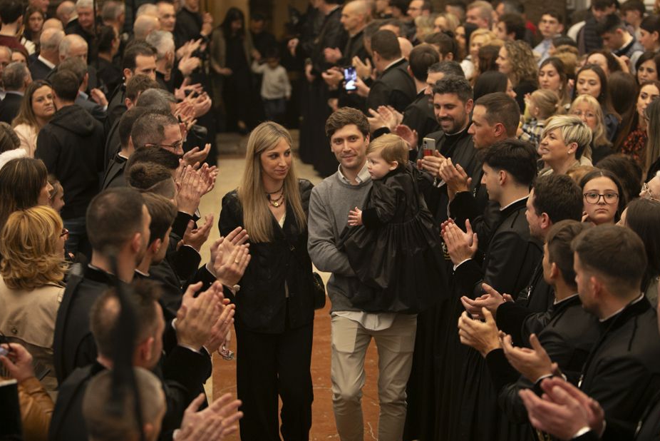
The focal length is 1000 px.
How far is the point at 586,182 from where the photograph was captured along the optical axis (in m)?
5.40

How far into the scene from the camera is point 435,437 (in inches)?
227

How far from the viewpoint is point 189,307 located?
396cm

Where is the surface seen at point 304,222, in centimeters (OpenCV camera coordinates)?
(-14, 1, 560)

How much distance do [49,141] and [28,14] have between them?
608 centimetres

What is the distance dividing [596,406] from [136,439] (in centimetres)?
152

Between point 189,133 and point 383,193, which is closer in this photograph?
point 383,193

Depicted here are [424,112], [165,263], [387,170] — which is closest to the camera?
[165,263]

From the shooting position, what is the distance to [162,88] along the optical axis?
843 centimetres

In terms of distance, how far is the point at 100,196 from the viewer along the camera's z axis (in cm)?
395

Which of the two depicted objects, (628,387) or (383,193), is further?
(383,193)

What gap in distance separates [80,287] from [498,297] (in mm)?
1920

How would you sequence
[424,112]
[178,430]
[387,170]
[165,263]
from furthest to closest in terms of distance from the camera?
[424,112] > [387,170] > [165,263] > [178,430]

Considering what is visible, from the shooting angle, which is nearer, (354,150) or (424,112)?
(354,150)

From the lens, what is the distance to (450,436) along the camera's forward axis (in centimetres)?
522

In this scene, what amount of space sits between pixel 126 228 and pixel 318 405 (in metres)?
3.18

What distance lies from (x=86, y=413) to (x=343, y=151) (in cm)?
298

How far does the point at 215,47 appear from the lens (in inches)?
619

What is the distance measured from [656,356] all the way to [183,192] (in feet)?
9.53

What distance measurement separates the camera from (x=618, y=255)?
363 centimetres

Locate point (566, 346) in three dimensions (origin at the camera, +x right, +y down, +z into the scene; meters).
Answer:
(0.93, 0.49, 3.89)

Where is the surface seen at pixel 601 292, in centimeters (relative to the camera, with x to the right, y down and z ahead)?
(100, 27, 367)

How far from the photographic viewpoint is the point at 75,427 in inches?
129
